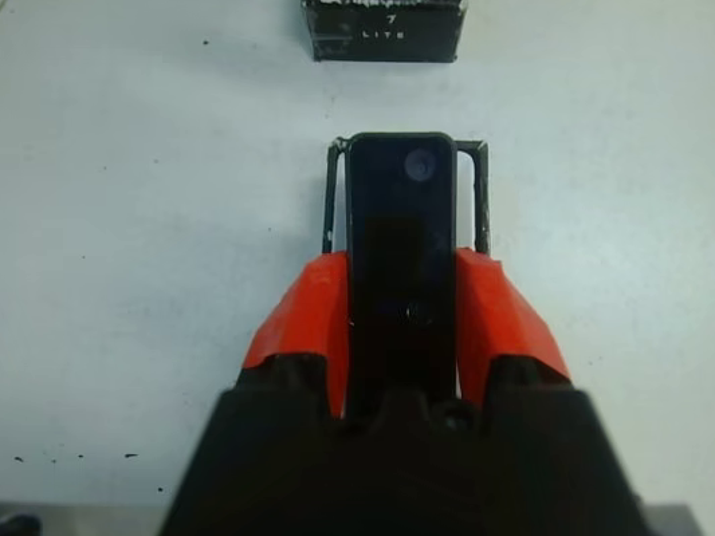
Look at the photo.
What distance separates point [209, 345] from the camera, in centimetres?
13.4 centimetres

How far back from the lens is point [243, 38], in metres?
0.162 metres

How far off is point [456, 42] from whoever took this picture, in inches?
5.7 inches

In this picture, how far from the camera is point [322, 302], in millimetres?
91 millimetres

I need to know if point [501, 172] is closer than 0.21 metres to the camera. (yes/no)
yes

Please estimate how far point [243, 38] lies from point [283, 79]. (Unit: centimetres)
2.4 centimetres

